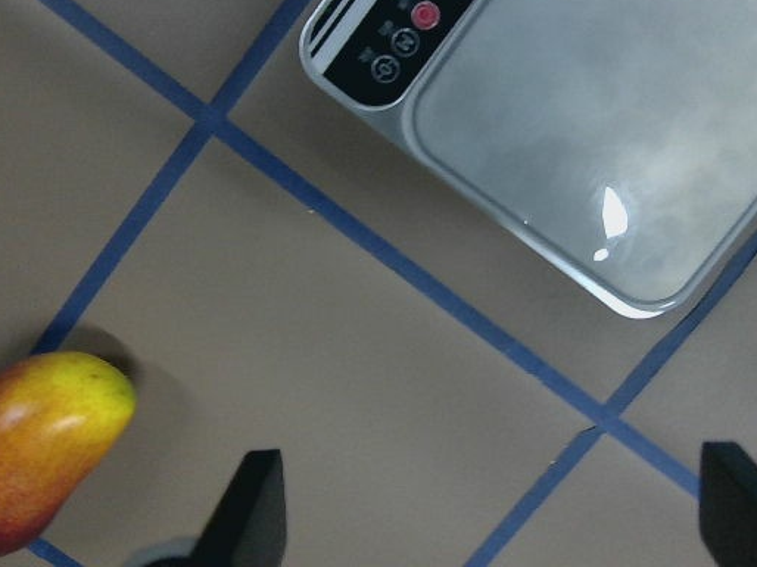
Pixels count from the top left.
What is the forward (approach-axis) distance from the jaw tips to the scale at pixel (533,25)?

5.2 in

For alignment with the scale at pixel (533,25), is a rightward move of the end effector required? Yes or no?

yes

